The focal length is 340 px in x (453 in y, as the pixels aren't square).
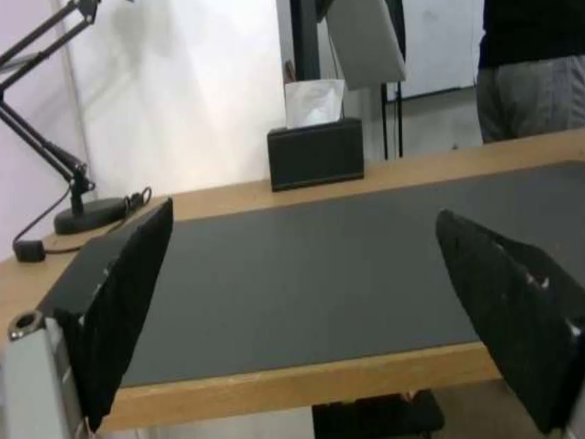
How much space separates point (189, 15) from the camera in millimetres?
817

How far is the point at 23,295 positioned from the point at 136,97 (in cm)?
51.8

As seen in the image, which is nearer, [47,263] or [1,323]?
[1,323]

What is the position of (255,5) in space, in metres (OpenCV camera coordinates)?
(-0.088, -0.384, 0.817)

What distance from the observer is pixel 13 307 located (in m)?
0.40

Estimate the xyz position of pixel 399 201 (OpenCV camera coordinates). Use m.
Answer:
(0.168, -0.021, 0.549)

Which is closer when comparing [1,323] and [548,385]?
[548,385]

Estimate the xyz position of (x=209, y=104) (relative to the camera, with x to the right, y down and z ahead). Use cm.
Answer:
(-20.9, -21.6, 85.2)

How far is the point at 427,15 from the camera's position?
273.2cm

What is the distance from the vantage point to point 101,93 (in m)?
0.84

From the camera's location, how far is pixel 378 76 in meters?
1.99

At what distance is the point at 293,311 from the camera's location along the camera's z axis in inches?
12.58

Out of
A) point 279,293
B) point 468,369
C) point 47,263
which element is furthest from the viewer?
point 47,263

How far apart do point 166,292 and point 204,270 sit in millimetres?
54

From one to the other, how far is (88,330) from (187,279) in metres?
0.34

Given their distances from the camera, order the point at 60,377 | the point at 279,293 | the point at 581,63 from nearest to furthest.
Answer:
the point at 60,377 < the point at 279,293 < the point at 581,63

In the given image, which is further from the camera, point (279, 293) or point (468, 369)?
point (279, 293)

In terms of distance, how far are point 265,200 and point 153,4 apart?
475 mm

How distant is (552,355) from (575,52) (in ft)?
4.09

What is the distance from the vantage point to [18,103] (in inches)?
31.90

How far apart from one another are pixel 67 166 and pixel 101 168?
18.5 centimetres

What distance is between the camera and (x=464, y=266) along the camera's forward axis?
114 mm

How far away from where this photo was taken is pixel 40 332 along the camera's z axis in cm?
7.0
